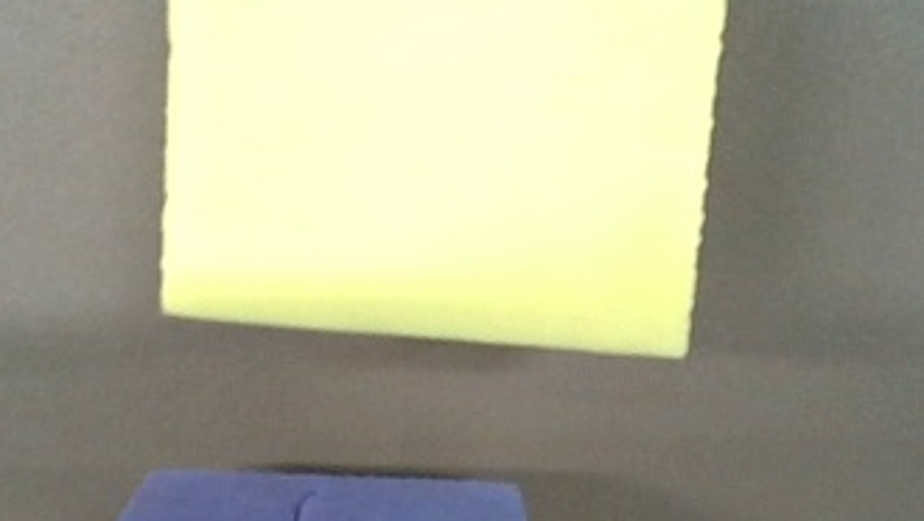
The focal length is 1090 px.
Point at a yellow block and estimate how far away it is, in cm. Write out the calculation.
Location: (446, 9)
Endpoints: (170, 49), (712, 89)
Size in pixels = sqrt((712 - 170)**2 + (89 - 49)**2) = 543 px
Physical size ~ 6.3 cm
Depth = focal length * physical size / size in pixels = 1090 * 6.3 / 543 = 12.6 cm
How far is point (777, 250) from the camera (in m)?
0.183
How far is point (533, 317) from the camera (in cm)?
13.3
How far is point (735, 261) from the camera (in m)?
0.183
